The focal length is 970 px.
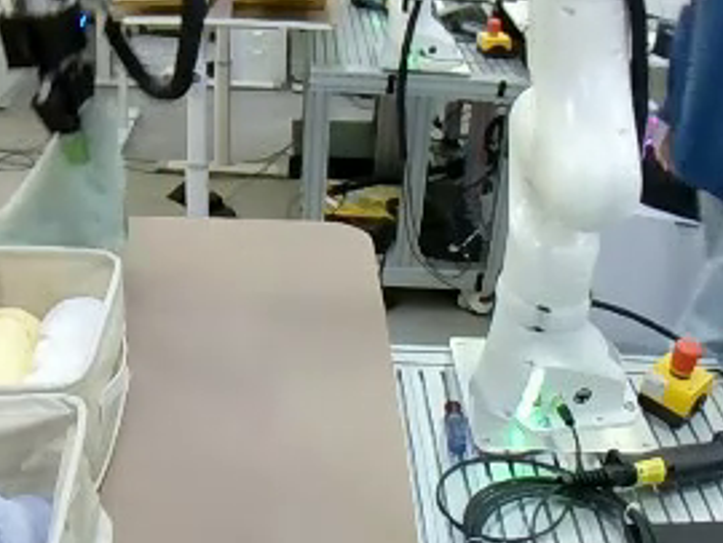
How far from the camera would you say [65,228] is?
41.78 inches

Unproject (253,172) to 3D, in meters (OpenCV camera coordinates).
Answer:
(-0.399, -0.376, 3.626)

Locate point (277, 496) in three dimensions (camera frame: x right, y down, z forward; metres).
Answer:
(-0.073, 0.198, 0.842)

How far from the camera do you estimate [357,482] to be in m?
0.867

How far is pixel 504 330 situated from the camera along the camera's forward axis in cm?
116.0

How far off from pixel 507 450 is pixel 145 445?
18.15 inches

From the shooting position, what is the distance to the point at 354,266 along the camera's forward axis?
1.217 m

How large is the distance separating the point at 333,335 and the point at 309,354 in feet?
0.162

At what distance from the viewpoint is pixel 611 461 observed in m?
1.107

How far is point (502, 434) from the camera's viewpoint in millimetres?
1161

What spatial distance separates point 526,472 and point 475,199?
1.854 m

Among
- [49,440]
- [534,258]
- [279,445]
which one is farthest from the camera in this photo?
[534,258]

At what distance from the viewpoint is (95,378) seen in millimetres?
788

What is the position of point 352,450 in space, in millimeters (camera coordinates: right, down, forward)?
(-8, 168, 907)

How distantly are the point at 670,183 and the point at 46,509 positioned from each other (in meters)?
2.032

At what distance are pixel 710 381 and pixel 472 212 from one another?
1.708m

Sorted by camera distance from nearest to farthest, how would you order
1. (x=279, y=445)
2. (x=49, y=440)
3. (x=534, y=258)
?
(x=49, y=440)
(x=279, y=445)
(x=534, y=258)

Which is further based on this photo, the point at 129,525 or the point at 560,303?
the point at 560,303

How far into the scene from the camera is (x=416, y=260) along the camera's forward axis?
2.949 m

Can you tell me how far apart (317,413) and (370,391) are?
68mm

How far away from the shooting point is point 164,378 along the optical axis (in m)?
0.974

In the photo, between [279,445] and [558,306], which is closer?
[279,445]
